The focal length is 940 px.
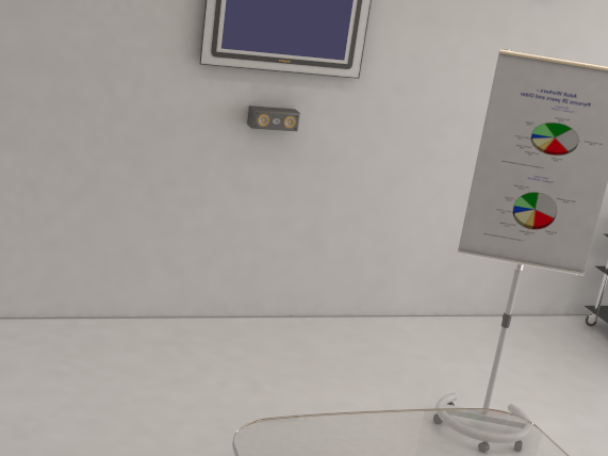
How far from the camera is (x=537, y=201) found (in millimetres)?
4822

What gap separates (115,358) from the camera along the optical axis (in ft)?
18.1

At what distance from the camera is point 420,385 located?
572 cm

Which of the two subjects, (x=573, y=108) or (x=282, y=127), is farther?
(x=282, y=127)

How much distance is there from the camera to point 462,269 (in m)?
6.74

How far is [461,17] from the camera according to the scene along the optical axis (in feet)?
19.9

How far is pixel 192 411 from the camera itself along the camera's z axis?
5.06 metres

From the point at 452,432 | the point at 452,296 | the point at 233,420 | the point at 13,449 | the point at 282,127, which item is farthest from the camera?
the point at 452,296

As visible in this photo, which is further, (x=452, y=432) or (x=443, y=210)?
(x=443, y=210)

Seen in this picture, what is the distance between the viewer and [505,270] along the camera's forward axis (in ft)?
22.5

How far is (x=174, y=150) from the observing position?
19.0 feet

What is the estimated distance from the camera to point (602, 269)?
22.6 ft

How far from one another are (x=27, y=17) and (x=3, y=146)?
2.43ft

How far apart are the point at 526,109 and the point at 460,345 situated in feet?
7.11

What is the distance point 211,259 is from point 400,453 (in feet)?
9.23

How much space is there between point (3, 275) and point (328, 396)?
6.87ft

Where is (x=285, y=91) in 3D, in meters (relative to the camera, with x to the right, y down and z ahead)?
(-0.11, -0.84, 5.88)

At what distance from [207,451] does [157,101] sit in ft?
6.99

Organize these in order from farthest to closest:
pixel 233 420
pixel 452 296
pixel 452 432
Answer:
pixel 452 296, pixel 233 420, pixel 452 432

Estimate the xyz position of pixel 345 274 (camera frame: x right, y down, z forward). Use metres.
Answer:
(0.29, 0.32, 6.46)

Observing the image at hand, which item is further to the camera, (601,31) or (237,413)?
(601,31)

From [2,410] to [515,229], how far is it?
9.18 ft

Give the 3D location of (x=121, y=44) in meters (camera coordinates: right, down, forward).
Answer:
(-1.04, -1.05, 5.48)
